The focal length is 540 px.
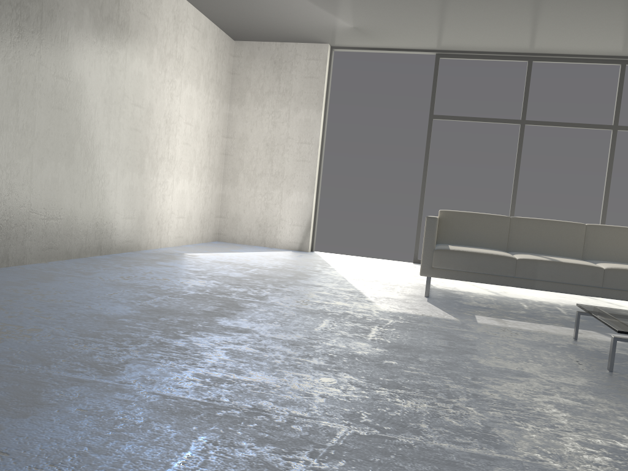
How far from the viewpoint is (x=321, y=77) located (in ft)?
21.3

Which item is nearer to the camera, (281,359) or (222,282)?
(281,359)

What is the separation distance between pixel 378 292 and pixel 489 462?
2.63 meters

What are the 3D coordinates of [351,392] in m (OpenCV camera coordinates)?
(0.12, 0.52, 1.80)

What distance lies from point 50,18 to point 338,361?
311cm

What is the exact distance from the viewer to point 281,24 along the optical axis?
5.91 metres

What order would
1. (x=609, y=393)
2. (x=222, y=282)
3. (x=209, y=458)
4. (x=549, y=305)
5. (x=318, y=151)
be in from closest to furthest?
(x=209, y=458) < (x=609, y=393) < (x=222, y=282) < (x=549, y=305) < (x=318, y=151)

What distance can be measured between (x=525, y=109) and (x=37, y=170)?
16.5 feet

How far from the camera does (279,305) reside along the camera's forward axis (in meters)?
3.16

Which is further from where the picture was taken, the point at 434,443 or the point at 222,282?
the point at 222,282

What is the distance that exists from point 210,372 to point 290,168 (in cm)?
493

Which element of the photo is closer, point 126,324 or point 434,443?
point 434,443

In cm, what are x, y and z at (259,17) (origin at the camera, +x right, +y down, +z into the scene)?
(-58, -231, 576)

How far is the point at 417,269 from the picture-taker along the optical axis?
19.2ft

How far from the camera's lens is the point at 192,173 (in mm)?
6010

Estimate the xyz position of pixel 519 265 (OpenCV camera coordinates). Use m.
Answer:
(1.45, 0.21, 3.82)

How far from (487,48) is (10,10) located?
4.73m

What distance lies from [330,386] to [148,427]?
0.66m

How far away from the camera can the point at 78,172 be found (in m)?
4.12

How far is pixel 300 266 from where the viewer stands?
5.11 meters

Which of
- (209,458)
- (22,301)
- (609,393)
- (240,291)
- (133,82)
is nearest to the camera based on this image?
(209,458)

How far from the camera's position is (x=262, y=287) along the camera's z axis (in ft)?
12.1

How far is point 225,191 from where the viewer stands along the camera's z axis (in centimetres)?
683
